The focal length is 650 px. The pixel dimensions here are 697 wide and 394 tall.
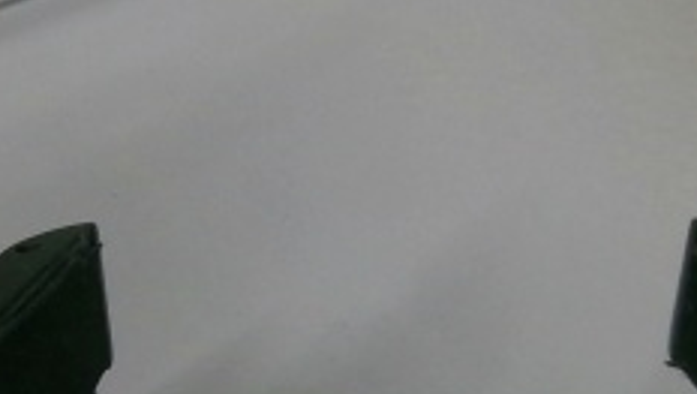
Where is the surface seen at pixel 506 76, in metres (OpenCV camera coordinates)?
(0.045, -0.035, 0.192)

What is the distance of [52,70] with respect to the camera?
0.173 metres

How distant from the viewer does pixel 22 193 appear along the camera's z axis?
149mm

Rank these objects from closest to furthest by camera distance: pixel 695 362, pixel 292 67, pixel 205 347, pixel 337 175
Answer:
pixel 695 362 < pixel 205 347 < pixel 337 175 < pixel 292 67

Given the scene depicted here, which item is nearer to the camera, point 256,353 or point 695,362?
point 695,362

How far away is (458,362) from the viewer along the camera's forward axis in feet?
0.449

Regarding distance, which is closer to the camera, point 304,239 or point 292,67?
point 304,239

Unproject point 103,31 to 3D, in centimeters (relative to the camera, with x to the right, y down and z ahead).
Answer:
(-7.0, -4.7, 18.5)

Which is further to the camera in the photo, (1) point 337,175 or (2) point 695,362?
(1) point 337,175

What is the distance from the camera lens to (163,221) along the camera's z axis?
0.149 m

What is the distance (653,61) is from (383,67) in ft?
0.278

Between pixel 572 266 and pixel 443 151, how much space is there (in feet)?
0.141

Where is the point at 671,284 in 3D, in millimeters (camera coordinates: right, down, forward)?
(75, 20, 155)

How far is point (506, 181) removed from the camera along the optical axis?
0.550 ft

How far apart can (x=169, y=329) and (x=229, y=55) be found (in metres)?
0.085

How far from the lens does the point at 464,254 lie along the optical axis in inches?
6.02

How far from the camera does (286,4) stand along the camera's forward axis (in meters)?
0.201

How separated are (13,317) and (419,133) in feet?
0.406

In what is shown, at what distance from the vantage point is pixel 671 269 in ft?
0.515

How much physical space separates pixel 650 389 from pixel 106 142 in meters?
0.137

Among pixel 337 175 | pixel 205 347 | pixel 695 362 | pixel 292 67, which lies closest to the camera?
pixel 695 362

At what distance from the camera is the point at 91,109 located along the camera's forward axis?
16.7 centimetres

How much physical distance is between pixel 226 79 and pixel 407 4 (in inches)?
2.57
